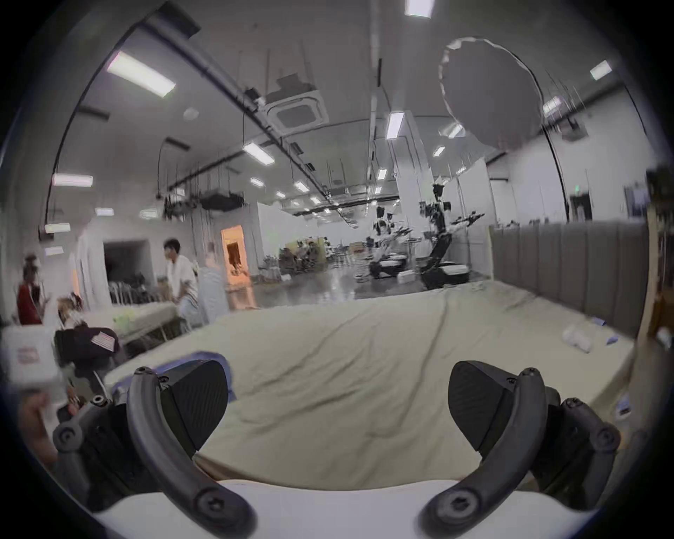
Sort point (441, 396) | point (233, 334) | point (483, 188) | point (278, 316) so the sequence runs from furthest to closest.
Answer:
1. point (483, 188)
2. point (278, 316)
3. point (233, 334)
4. point (441, 396)

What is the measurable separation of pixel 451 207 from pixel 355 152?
595.3 centimetres

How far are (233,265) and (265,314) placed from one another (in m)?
7.471

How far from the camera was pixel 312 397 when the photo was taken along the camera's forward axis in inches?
16.76

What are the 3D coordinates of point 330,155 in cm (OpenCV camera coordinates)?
(-27.0, -504.0, 793.2)

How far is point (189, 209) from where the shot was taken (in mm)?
6380

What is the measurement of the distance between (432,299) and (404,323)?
0.350 m

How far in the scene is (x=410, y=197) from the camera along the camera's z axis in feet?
19.439

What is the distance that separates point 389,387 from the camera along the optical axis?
1.399 feet

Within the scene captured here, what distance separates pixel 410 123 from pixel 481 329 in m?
7.452

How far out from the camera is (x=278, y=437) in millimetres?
297

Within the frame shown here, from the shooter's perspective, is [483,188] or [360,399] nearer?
[360,399]

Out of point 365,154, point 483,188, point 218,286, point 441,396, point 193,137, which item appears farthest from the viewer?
point 365,154

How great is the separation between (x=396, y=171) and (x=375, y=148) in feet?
5.640

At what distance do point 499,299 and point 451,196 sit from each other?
337.6cm

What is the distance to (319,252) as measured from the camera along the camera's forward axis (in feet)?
25.697

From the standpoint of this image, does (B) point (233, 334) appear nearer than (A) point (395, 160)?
Yes

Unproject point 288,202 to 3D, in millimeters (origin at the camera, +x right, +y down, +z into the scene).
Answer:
(-2174, -3039, 8536)

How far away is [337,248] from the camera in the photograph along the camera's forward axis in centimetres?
798.6

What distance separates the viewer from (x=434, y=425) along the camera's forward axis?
27.7cm

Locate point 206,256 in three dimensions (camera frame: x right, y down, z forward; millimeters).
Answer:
(-5238, -538, 6970)

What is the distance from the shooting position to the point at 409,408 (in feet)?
1.120

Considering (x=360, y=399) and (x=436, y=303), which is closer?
(x=360, y=399)
